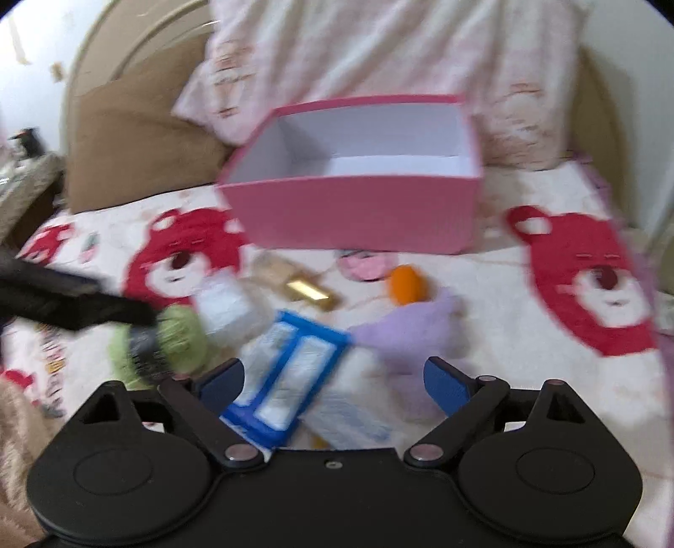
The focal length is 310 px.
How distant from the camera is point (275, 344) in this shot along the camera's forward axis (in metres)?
0.324

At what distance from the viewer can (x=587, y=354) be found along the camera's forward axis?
24.3cm

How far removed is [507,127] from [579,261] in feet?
0.762

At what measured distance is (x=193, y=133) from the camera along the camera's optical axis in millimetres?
513

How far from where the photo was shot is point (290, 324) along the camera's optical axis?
1.079 feet

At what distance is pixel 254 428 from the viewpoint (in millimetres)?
263

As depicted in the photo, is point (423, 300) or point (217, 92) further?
point (217, 92)

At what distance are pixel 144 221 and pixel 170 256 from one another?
0.167 m

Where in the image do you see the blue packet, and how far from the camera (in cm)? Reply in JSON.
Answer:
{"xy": [291, 371], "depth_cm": 30.1}

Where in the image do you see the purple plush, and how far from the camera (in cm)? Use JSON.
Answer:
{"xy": [413, 332], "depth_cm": 26.5}

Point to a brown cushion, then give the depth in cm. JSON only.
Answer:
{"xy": [139, 147], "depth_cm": 54.9}

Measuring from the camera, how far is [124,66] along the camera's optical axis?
585 mm

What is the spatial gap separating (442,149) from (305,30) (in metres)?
0.297

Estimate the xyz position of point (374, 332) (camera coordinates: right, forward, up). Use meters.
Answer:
(0.038, 0.287, -0.040)

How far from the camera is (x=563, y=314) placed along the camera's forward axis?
276 millimetres

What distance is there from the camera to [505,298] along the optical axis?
1.008ft

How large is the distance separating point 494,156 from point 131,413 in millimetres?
516

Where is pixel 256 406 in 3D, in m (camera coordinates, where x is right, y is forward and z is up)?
(-0.071, 0.278, -0.111)

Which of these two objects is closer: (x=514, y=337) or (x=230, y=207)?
(x=514, y=337)

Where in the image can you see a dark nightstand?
(25, 185)

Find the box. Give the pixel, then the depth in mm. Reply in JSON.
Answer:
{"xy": [354, 215], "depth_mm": 334}

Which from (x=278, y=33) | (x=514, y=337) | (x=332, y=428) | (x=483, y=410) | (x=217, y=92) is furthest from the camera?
(x=217, y=92)
